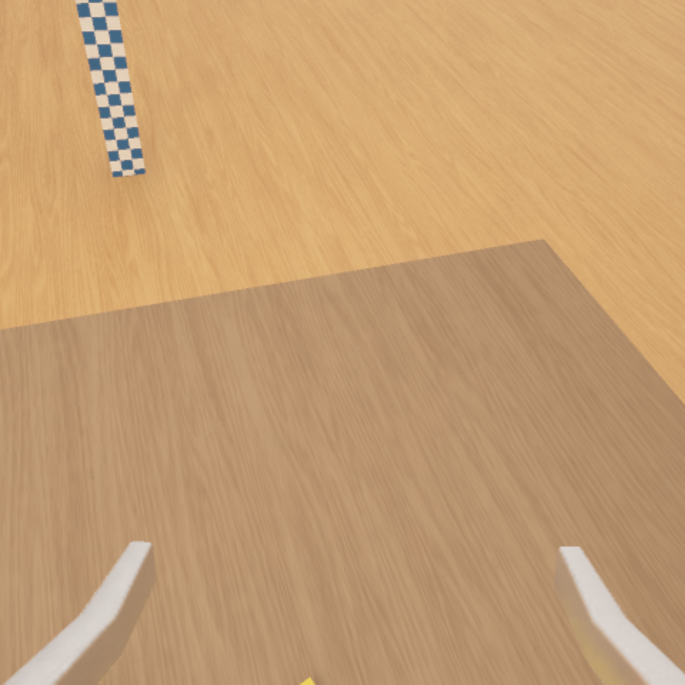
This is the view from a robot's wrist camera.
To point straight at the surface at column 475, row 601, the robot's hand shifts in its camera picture down.
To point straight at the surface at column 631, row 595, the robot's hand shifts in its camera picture down.
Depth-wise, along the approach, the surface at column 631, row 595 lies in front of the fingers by 200 millimetres.
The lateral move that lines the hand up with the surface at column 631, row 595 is 161 millimetres to the right.
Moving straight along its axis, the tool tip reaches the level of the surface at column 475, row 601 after 190 millimetres.
